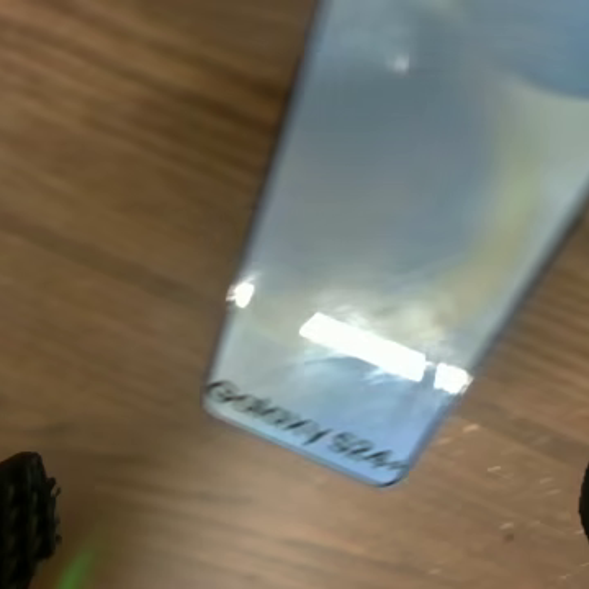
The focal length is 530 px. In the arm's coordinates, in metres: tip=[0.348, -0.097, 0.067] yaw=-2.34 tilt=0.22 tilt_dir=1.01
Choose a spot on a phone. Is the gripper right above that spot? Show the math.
Phone: at (473, 103)
Where the gripper would land: (355, 293)
Offset right in the image ≈ 0.026 m
Offset up in the image ≈ 0.055 m
Image right, in the arm's axes = (cos(yaw), sin(yaw)) = (cos(-2.34), sin(-2.34)) = (-0.696, -0.718)
Image up, in the arm's axes = (-sin(yaw), cos(yaw)) = (0.718, -0.696)
Move = offset right × image right + offset up × image up = 0.026 × (-0.696, -0.718) + 0.055 × (0.718, -0.696) = (0.021, -0.057) m
Target = tip + move = (0.348, -0.097) + (0.021, -0.057) = (0.369, -0.154) m
Length of the move = √(0.021² + (-0.057)²) = 0.061 m
Lined up (within 0.02 m)? 0.061 ≥ 0.02, so no
